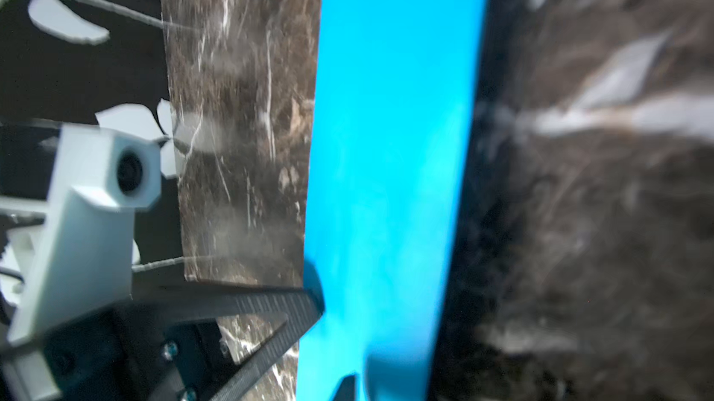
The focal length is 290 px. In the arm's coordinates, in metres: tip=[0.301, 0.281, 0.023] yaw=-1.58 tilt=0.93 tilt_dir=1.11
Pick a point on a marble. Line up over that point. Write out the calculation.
Marble: pixel (241, 40)
Going straight down, the gripper lands at: (387, 380)
Gap right in the picture ≈ -0.162 m
Gap up in the picture ≈ 0.158 m
Picture right, in the arm's axes = (cos(yaw), sin(yaw)) = (cos(-1.58), sin(-1.58)) = (-0.009, -1.000)
Picture up, in the arm's axes = (-sin(yaw), cos(yaw)) = (1.000, -0.009)
Move = gap right × picture right + gap up × picture up = -0.162 × (-0.009, -1.000) + 0.158 × (1.000, -0.009) = (0.159, 0.161) m
Goal = tip + move = (0.301, 0.281) + (0.159, 0.161) = (0.460, 0.442) m
Distance to move = √(0.159² + 0.161²) = 0.226 m
Lined up to begin with (within 0.02 m)? 0.226 ≥ 0.02, so no
